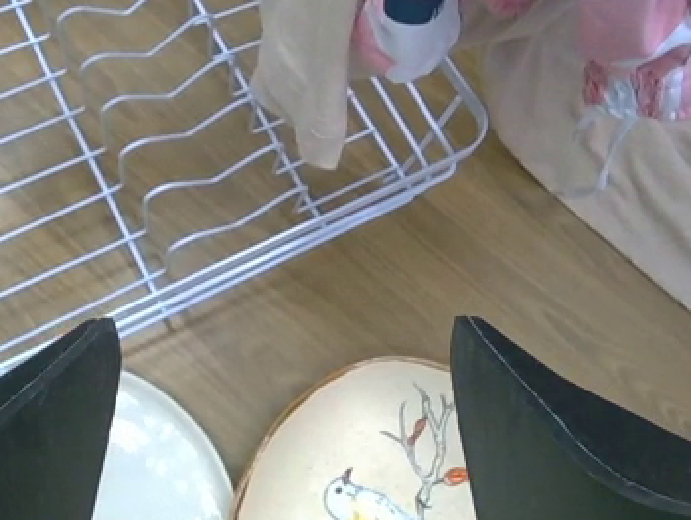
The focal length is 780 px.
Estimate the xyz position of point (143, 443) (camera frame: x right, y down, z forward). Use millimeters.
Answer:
(-113, 102, 431)

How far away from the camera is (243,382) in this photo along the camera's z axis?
458 millimetres

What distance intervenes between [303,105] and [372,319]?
211 millimetres

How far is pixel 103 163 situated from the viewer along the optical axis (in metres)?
0.486

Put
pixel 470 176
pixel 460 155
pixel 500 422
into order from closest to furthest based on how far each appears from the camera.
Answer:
pixel 500 422
pixel 460 155
pixel 470 176

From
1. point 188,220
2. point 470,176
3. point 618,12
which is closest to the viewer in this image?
point 618,12

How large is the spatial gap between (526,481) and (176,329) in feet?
1.262

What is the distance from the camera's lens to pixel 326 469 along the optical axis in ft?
1.437

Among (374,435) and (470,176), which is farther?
(470,176)

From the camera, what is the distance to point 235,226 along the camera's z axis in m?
0.482

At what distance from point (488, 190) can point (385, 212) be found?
0.074 metres

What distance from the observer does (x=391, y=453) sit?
447 millimetres

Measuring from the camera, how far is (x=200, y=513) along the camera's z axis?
16.68 inches

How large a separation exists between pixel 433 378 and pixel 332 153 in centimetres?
20.0

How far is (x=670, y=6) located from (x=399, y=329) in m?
0.310

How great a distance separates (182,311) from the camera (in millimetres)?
468

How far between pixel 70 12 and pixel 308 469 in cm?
33.7

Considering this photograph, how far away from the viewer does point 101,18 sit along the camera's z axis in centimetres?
52.0

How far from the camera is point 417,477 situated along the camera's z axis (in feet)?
1.460

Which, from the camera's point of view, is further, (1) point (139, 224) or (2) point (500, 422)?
(1) point (139, 224)

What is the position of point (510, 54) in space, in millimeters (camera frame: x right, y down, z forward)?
(91, -114, 430)

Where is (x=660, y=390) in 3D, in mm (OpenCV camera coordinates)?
(197, 81, 495)

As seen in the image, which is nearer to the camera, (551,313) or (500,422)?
(500,422)
